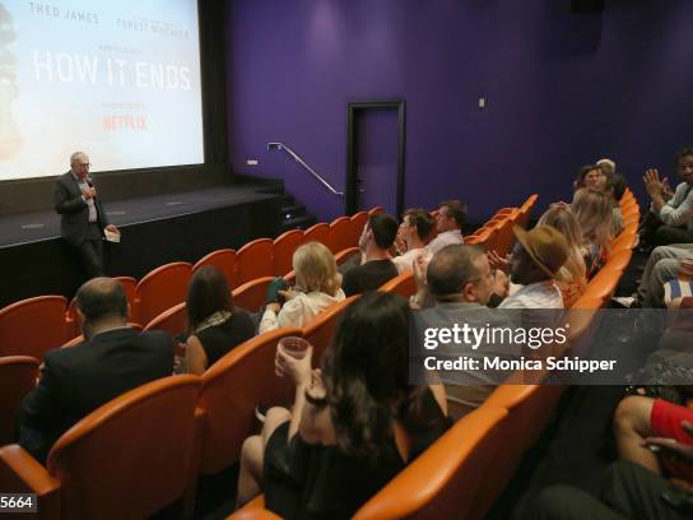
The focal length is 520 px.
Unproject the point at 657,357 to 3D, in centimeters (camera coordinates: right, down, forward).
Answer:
(133, 42, 222)

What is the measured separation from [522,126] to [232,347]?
6.33m

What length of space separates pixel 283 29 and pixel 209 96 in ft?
5.32

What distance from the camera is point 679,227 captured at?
16.7 ft

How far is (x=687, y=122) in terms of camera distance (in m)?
6.49

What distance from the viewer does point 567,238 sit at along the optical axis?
2483 mm

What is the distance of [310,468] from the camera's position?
4.14 feet

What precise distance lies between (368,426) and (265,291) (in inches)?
81.4

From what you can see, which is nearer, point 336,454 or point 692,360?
point 336,454

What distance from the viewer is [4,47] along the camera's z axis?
17.9 feet

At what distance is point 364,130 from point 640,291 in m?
5.48

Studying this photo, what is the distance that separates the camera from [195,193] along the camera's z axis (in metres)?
8.00

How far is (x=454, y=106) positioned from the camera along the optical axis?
754cm

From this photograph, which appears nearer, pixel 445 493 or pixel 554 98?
pixel 445 493

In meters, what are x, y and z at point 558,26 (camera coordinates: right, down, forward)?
(2.78, -3.06, 6.81)

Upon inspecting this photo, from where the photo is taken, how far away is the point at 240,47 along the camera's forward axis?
8748 mm

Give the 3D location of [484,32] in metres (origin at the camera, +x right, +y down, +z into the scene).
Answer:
(1.91, -3.15, 7.19)

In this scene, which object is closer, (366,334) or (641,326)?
(366,334)

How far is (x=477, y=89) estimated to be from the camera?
291 inches

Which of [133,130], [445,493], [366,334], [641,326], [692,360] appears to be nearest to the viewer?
[445,493]

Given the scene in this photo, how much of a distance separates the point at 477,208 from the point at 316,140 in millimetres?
2841

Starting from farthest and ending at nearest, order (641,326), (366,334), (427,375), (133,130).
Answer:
(133,130), (641,326), (427,375), (366,334)

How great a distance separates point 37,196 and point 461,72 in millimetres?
5789
